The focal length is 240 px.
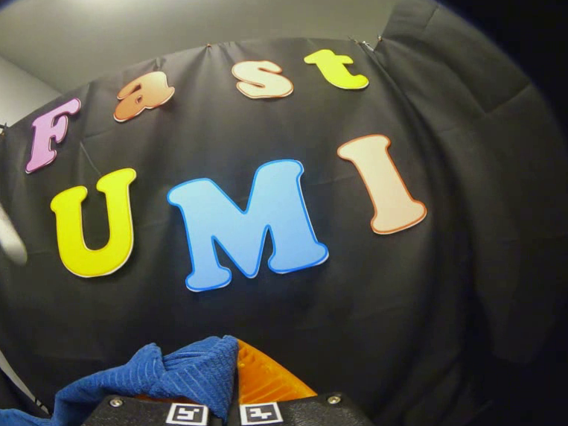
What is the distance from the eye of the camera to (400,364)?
452 millimetres

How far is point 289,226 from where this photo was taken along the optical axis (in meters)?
0.54

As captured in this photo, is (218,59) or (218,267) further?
(218,59)

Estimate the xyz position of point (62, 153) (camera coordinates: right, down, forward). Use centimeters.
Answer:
(-73.5, -26.5, 52.9)

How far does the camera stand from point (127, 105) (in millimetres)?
594

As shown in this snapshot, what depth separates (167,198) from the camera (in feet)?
1.75

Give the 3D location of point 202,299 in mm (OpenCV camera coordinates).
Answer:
(-174, 220, 476)

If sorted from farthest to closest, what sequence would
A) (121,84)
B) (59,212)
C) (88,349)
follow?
(121,84) > (59,212) > (88,349)

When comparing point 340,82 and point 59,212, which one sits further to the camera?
point 340,82

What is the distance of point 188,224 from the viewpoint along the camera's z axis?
52.0 cm

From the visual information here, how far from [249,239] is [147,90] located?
66.4 centimetres

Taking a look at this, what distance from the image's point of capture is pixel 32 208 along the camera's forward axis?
1.522 feet

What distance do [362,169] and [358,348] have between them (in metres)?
0.50

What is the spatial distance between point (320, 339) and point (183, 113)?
2.524ft

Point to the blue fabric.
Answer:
(170, 378)

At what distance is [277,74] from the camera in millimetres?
678

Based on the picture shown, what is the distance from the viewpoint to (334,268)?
0.52 metres

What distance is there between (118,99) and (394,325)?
113.6cm
